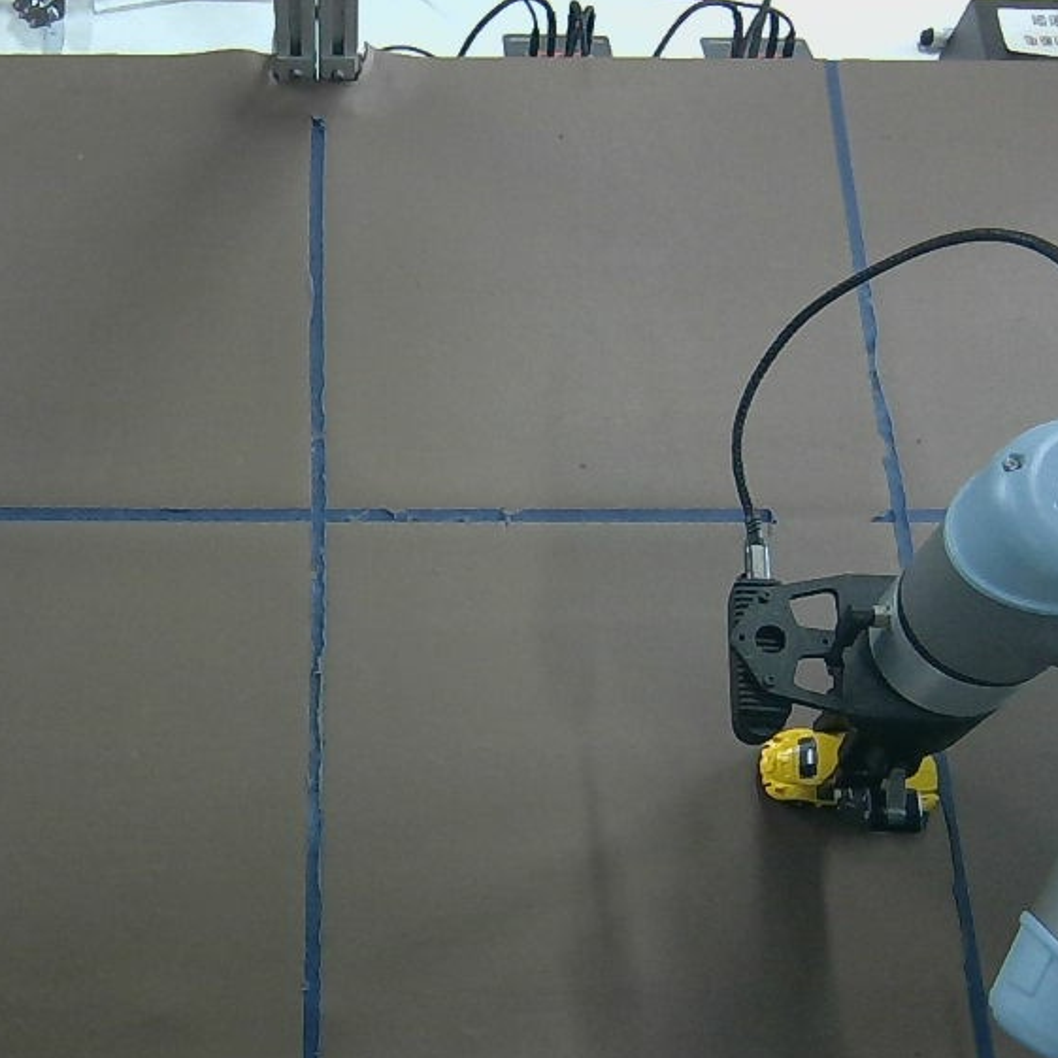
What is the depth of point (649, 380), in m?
0.939
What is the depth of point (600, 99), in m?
1.031
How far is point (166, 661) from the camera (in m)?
0.860
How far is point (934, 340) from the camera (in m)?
0.949
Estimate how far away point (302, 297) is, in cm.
96.3
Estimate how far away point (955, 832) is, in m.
0.823
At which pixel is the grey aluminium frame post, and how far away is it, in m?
(315, 38), 0.991 m
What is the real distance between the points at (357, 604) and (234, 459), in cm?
13.8
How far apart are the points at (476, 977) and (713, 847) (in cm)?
17.0
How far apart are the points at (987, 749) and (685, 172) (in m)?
0.482
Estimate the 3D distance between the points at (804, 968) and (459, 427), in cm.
42.3
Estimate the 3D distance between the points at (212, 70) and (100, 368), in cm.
27.9
